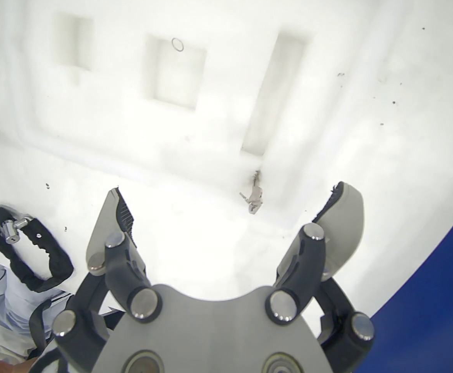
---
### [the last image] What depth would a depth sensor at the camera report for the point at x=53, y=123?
6.5 inches

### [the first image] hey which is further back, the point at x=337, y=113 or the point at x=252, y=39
The point at x=337, y=113

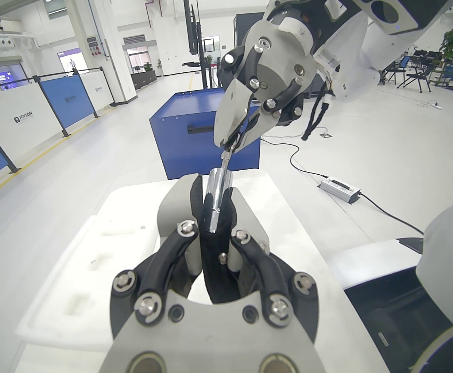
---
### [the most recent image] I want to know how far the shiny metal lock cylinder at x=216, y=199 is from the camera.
4.7 inches

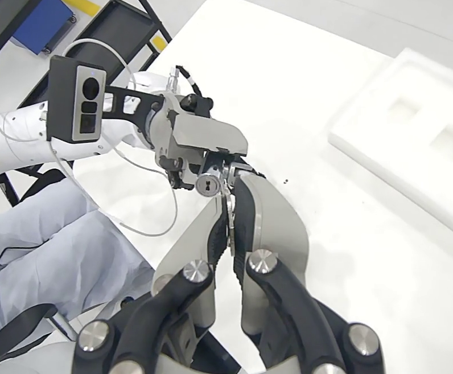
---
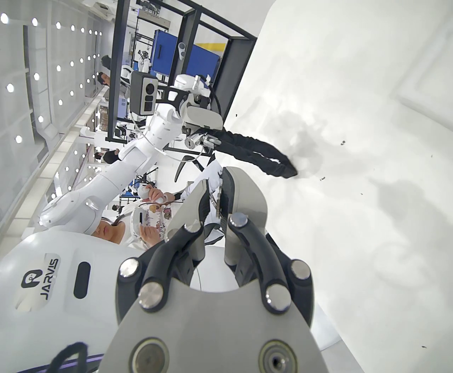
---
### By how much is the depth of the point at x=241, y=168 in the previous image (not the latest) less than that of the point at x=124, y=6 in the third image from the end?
197.7 inches

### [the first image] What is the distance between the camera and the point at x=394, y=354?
10.6 inches

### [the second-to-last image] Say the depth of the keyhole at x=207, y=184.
7.6 inches

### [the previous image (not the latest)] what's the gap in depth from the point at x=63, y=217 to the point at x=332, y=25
22.4 inches

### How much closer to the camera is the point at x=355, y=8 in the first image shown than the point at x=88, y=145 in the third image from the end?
106.6 inches

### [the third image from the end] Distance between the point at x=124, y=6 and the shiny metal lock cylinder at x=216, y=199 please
338.5 inches

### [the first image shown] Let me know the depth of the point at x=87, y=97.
6.1 inches

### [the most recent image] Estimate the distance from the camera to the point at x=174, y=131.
17.2 inches

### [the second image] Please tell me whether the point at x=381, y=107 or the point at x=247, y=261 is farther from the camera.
The point at x=381, y=107

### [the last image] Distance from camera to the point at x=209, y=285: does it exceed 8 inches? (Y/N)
Y

